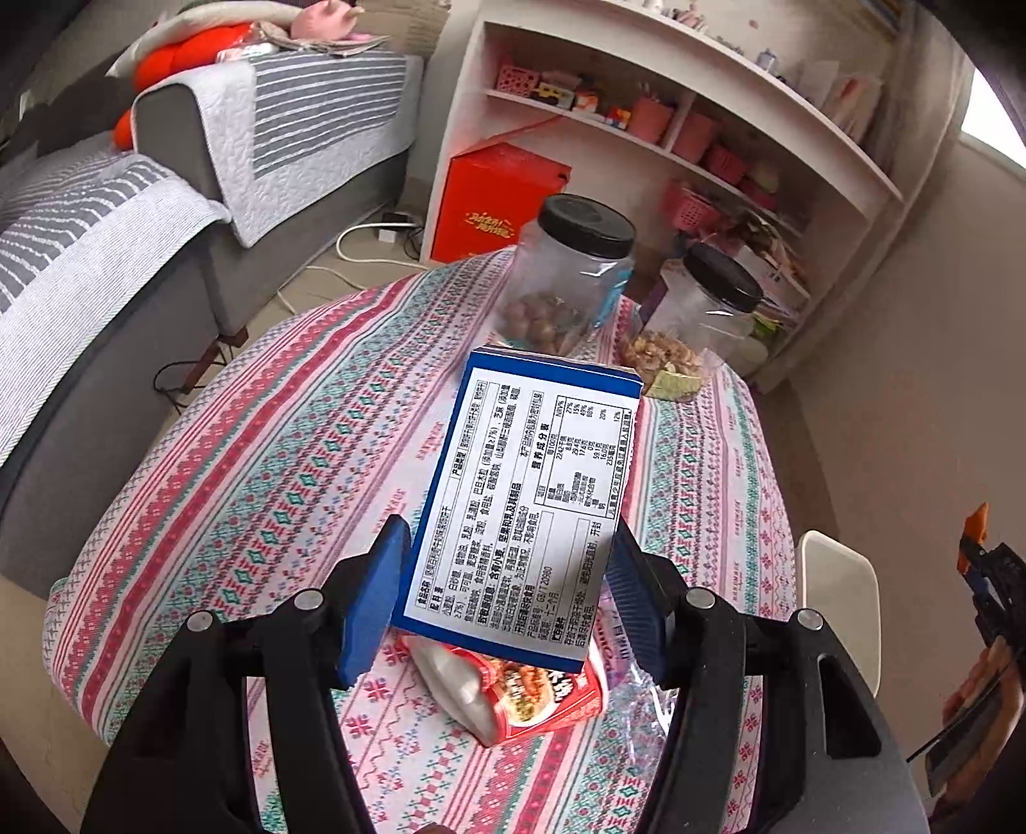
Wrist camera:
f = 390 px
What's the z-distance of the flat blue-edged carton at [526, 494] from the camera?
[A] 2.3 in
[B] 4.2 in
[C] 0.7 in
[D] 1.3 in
[B]
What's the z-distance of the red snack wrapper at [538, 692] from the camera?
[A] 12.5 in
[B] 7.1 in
[B]
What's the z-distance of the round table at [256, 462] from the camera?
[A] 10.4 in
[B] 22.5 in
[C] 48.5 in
[A]
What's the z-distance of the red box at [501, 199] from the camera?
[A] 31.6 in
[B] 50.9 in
[A]
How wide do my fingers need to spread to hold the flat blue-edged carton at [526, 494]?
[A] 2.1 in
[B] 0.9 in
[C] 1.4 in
[A]
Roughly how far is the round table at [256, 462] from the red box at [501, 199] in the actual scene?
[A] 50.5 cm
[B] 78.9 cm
[B]
